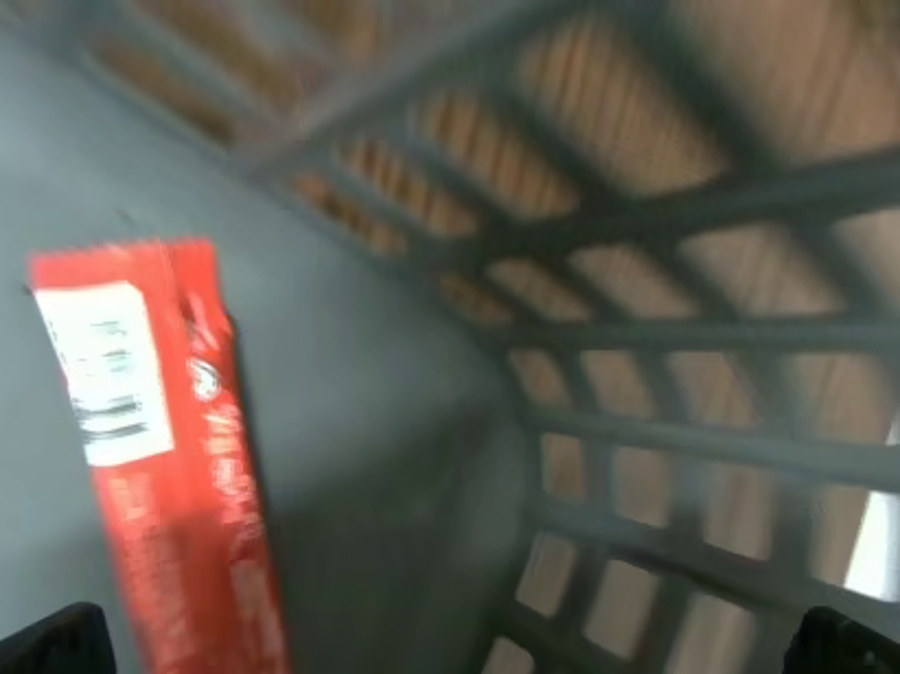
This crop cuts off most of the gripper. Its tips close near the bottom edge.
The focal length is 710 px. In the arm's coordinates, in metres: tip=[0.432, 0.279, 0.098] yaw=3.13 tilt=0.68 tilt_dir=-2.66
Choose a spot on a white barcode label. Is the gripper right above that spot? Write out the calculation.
White barcode label: pixel (97, 316)
Where the gripper would land: (253, 512)
Error right in the image ≈ -0.026 m
Error up in the image ≈ 0.042 m
Image right, in the arm's axes = (cos(yaw), sin(yaw)) = (cos(3.13), sin(3.13)) = (-1.000, 0.012)
Image up, in the arm's axes = (-sin(yaw), cos(yaw)) = (-0.012, -1.000)
Move = error right · image right + error up · image up = -0.026 · (-1.000, 0.012) + 0.042 · (-0.012, -1.000) = (0.025, -0.042) m
Goal = tip + move = (0.432, 0.279) + (0.025, -0.042) = (0.457, 0.237) m
Length of the move = √(0.025² + (-0.042)²) = 0.049 m
Lined up (within 0.02 m)? 0.049 ≥ 0.02, so no
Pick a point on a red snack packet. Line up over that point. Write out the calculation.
Red snack packet: pixel (141, 331)
Where the gripper would land: (253, 512)
Error right in the image ≈ -0.019 m
Error up in the image ≈ 0.039 m
Image right, in the arm's axes = (cos(yaw), sin(yaw)) = (cos(3.13), sin(3.13)) = (-1.000, 0.012)
Image up, in the arm's axes = (-sin(yaw), cos(yaw)) = (-0.012, -1.000)
Move = error right · image right + error up · image up = -0.019 · (-1.000, 0.012) + 0.039 · (-0.012, -1.000) = (0.019, -0.039) m
Goal = tip + move = (0.432, 0.279) + (0.019, -0.039) = (0.451, 0.240) m
Length of the move = √(0.019² + (-0.039)²) = 0.043 m
Lined up before the move (within 0.02 m)? 0.043 ≥ 0.02, so no
